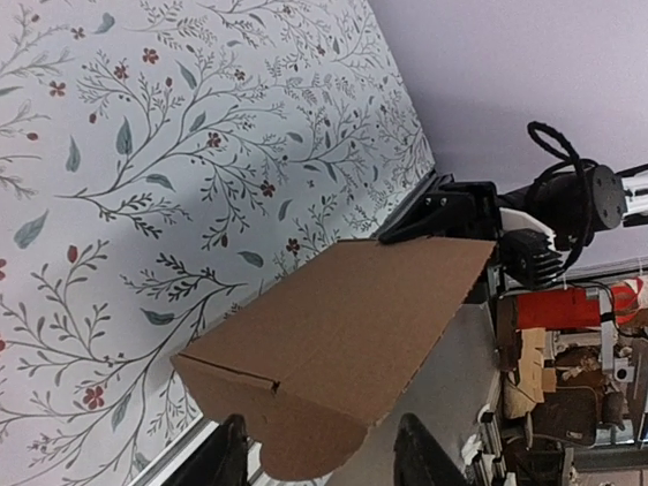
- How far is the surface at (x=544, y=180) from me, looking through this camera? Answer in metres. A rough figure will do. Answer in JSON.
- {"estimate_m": 0.36}
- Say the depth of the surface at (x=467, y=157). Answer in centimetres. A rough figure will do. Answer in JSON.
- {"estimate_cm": 76}
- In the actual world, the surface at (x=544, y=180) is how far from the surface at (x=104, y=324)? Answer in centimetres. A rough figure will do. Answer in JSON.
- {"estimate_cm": 42}
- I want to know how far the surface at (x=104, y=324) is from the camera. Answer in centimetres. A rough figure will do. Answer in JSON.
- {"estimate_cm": 23}
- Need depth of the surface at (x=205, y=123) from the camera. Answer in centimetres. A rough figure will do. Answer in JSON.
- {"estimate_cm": 33}
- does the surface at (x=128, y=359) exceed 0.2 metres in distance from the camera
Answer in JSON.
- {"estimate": true}
